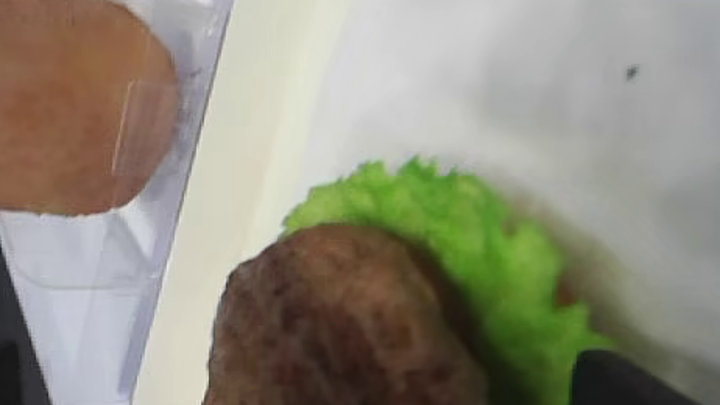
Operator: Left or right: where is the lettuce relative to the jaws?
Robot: right
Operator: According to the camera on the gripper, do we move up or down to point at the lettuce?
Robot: up
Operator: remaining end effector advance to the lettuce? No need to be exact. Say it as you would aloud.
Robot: one inch
